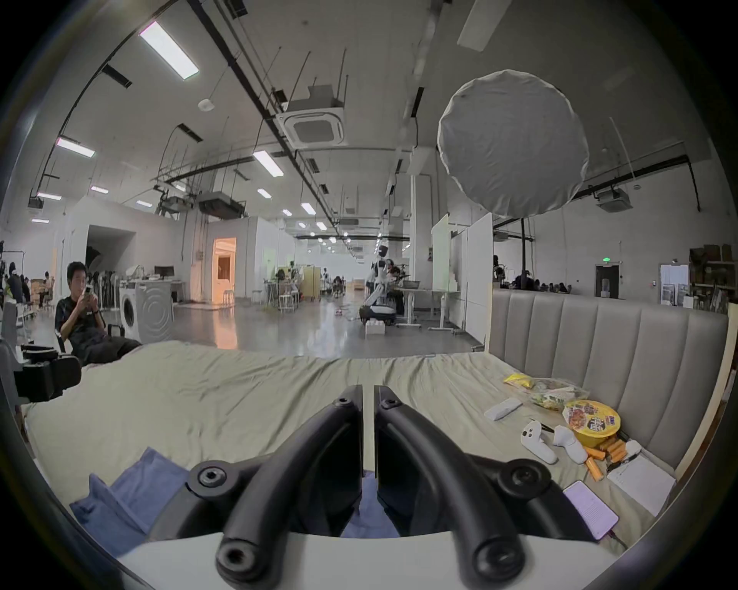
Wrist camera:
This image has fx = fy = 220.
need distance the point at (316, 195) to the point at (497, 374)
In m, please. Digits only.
6.96

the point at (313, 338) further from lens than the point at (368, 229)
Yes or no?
No

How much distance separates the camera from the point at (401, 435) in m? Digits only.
0.07

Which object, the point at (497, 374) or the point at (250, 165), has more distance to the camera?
point at (250, 165)

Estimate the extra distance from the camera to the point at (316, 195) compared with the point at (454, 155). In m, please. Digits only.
5.41

